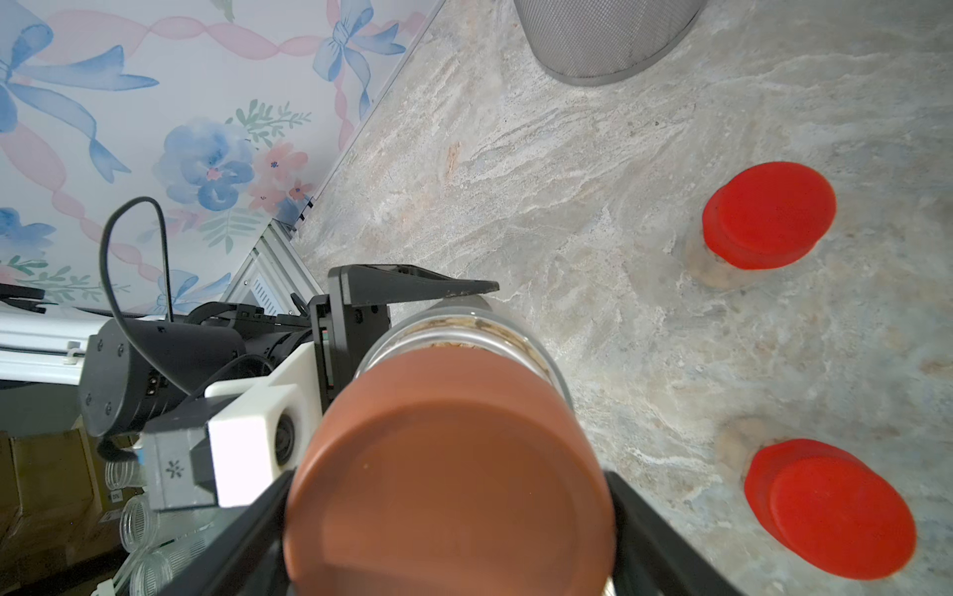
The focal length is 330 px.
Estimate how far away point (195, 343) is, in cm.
18.8
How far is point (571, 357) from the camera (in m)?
0.405
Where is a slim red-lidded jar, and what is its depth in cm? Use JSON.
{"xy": [766, 218], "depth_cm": 24.1}
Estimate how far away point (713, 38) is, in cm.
38.6
